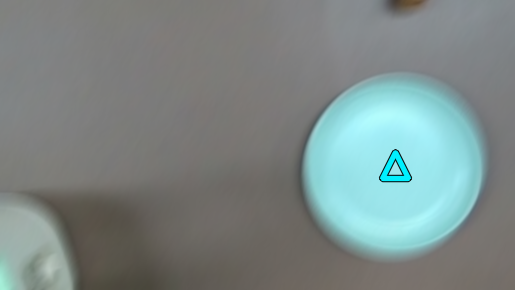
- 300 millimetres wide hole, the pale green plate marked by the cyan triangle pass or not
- Yes
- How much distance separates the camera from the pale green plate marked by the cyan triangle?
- Approximately 651 millimetres
